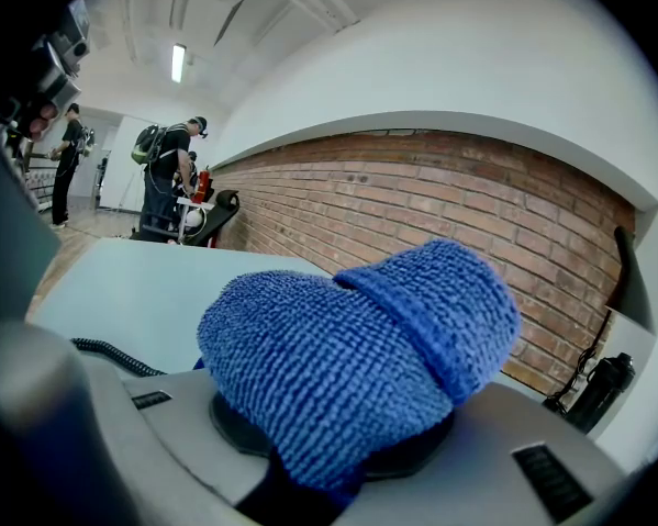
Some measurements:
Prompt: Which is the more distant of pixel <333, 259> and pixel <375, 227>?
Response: pixel <333, 259>

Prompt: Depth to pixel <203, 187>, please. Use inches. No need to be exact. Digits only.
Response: 67

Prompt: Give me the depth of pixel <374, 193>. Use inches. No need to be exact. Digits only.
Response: 25

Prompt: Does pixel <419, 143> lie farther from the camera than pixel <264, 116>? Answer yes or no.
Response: No

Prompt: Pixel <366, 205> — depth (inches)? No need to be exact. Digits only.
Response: 25

